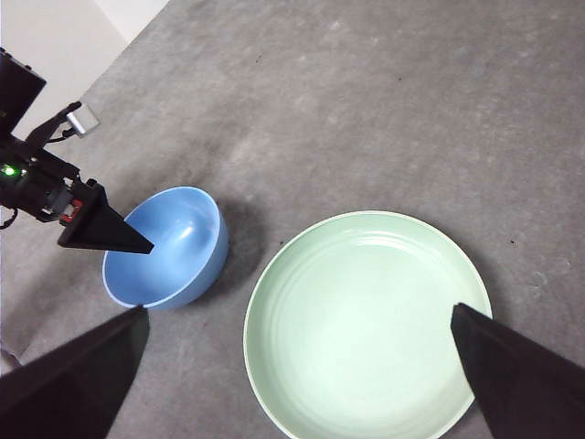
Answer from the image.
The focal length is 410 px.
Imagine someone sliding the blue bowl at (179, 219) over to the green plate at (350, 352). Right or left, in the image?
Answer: right
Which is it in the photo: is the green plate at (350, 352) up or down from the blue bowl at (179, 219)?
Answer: down
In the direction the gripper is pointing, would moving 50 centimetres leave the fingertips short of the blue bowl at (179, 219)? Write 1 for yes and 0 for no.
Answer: 0
